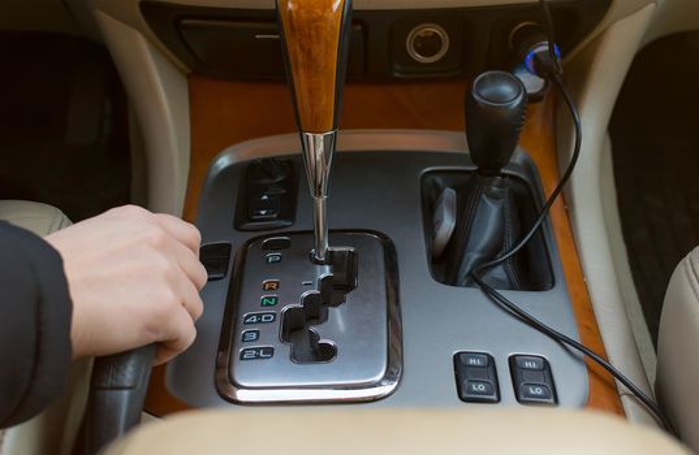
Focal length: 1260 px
**What's the camera's distance to the center console at (378, 295)?**
It's roughly 32.2 inches from the lens.

**What's the camera's distance to the black rubber shift boot at (496, 235)?**
It's roughly 33.8 inches from the lens.

**What's the camera's distance to the gear position indicator panel at (311, 323)?**
It's roughly 32.0 inches from the lens.

**What's the camera's distance to the wood trim panel at (380, 111)?**
It's roughly 37.4 inches from the lens.

**For my lab report, what is the width of the black rubber shift boot at (496, 235)?**
About 3.2 inches, judging by the image.

**I'm about to grab the center console at (378, 295). How wide is it?**
9.2 inches

**Is the wood trim panel at (380, 111) small enough across to fit a 5.8 inches opening? Return a boolean.**
False

